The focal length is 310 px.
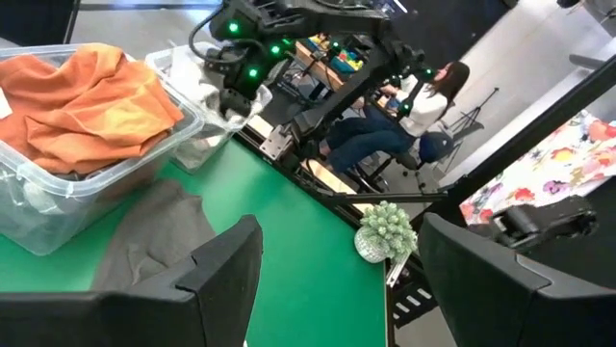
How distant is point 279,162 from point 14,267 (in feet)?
1.789

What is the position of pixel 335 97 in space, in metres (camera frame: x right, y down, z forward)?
(0.055, -0.180, 0.712)

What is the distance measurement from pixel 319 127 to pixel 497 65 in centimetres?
408.1

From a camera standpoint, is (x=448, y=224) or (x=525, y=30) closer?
(x=448, y=224)

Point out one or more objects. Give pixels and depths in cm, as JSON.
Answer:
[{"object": "dark grey towel", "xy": [155, 242], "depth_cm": 46.3}, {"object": "rust-orange towel", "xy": [88, 92], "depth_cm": 38.3}, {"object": "green spiky plant ball", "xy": [385, 231], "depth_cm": 82.7}]

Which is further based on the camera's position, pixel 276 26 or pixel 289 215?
pixel 289 215

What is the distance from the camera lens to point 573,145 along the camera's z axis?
8.414 feet

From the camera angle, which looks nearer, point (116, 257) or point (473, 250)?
point (473, 250)

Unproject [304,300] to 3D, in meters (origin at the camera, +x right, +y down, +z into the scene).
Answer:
(-0.013, 0.241, 0.607)

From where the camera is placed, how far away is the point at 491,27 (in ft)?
12.511

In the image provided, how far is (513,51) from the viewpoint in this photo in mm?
3769

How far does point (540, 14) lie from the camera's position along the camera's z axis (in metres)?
3.612

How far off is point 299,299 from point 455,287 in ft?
1.841

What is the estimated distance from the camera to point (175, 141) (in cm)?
42.8

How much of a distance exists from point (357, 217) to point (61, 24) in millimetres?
1704

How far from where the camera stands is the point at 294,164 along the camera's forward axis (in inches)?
32.11

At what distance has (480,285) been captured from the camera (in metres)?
0.072

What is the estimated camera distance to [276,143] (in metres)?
0.849
